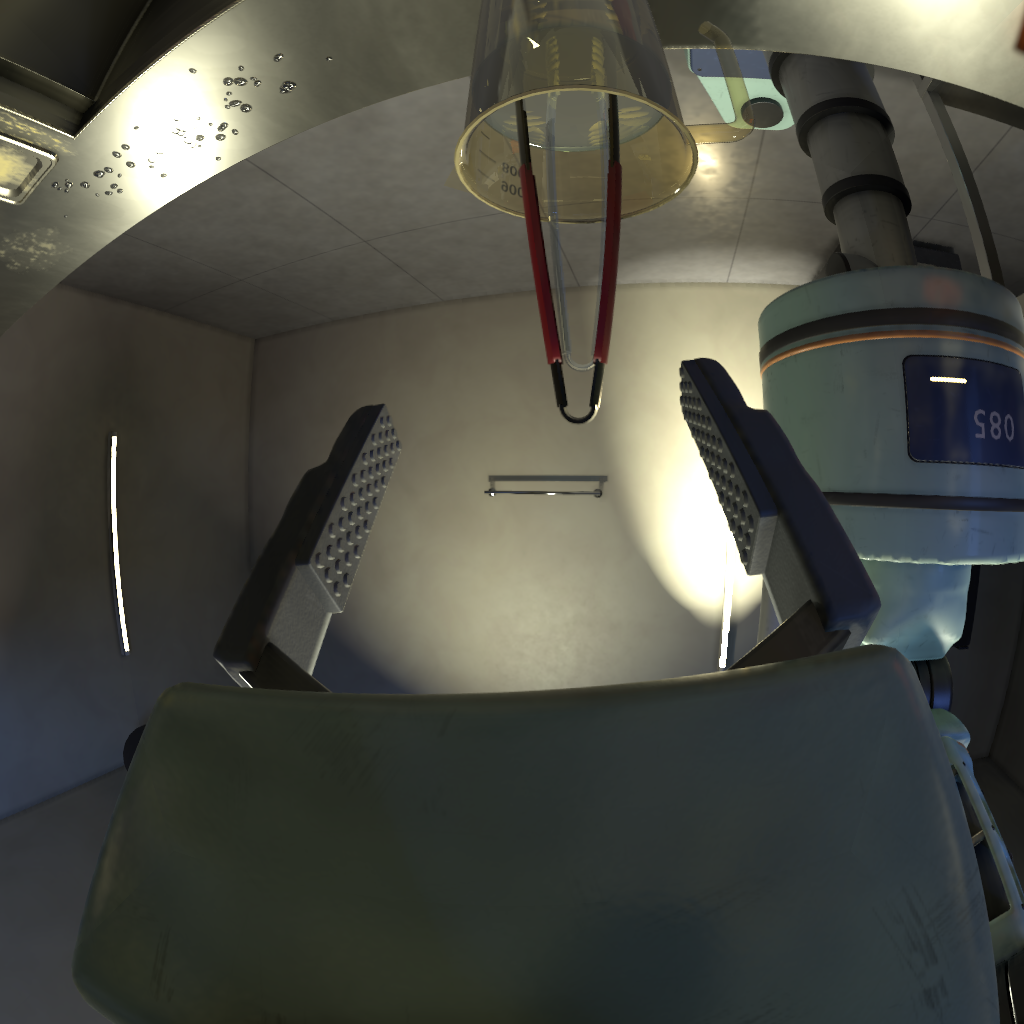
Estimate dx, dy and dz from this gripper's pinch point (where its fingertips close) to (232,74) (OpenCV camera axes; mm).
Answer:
(-200, -275, 82)

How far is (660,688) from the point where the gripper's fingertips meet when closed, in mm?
101

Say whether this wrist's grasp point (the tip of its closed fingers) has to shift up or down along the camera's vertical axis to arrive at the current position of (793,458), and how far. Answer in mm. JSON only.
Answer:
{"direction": "down", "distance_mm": 19}

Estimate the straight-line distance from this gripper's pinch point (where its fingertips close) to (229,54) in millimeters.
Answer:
341

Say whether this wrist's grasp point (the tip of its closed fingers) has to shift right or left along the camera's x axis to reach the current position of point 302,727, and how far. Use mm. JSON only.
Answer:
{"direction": "left", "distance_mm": 26}

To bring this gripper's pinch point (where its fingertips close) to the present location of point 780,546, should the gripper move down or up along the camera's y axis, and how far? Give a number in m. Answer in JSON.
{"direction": "down", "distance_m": 0.035}

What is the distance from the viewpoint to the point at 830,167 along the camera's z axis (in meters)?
0.419

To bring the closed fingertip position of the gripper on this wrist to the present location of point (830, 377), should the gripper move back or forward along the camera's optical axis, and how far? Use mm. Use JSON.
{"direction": "forward", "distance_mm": 246}

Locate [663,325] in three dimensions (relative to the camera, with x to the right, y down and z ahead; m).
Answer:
(0.784, -0.965, 2.393)

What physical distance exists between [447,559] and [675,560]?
1247 mm

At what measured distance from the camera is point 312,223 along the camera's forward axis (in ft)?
5.617

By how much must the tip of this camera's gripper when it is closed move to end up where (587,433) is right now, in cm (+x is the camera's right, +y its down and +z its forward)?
(38.3, -37.5, 241.1)

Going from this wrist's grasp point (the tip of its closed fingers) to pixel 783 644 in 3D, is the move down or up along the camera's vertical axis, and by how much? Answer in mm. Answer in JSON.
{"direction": "down", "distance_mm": 47}

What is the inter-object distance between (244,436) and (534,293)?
2.216 meters

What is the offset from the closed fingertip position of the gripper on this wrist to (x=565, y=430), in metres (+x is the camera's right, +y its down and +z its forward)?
(0.273, -0.395, 2.443)

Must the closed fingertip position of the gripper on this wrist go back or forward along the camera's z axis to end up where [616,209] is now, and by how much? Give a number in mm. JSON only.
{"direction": "forward", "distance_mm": 63}

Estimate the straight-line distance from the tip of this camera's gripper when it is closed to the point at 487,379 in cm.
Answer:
265.2

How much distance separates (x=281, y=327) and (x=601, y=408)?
2210 millimetres

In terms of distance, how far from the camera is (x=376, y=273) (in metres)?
2.293

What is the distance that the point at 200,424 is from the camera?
2789mm
